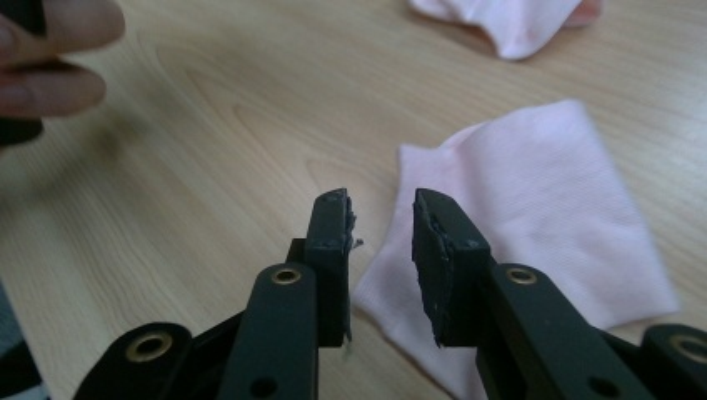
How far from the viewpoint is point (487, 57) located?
0.194 meters

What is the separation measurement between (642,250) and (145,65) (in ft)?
0.873

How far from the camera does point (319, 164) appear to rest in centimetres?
16.5

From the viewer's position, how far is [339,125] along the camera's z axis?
17.8cm

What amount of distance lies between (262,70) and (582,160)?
0.166 meters

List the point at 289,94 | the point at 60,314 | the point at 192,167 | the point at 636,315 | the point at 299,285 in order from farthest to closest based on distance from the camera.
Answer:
the point at 289,94 > the point at 192,167 > the point at 60,314 > the point at 636,315 > the point at 299,285

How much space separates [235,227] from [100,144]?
0.100 m

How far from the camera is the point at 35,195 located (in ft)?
0.568

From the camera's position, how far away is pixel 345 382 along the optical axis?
11.6 centimetres

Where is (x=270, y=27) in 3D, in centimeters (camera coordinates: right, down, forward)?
(-5.2, -11.0, 23.1)

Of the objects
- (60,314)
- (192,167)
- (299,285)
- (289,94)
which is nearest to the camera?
(299,285)

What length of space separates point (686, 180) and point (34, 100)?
0.243 m

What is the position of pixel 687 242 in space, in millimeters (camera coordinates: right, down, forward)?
(120, 15, 129)

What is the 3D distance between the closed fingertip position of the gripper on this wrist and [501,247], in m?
0.045

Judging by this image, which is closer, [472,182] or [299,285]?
[299,285]

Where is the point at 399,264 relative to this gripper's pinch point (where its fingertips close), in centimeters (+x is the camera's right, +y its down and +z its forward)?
(0.8, 1.7, 2.1)

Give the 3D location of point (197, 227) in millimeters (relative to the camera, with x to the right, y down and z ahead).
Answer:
(-66, 12, 154)

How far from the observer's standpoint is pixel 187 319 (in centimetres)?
13.2

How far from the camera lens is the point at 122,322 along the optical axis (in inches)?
5.29

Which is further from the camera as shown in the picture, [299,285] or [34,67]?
[34,67]

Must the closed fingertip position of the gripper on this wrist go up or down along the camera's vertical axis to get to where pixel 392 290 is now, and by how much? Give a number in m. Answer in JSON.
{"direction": "down", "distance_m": 0.026}

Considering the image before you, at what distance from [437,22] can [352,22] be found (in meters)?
0.052

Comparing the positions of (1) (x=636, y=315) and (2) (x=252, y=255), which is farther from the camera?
(2) (x=252, y=255)

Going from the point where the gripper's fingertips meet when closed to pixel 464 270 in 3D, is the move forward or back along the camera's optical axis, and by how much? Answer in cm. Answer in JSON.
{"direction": "back", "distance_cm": 3.9}

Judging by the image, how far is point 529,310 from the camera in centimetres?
6.0

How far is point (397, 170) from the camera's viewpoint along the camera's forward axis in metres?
0.159

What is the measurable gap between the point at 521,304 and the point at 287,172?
122 mm
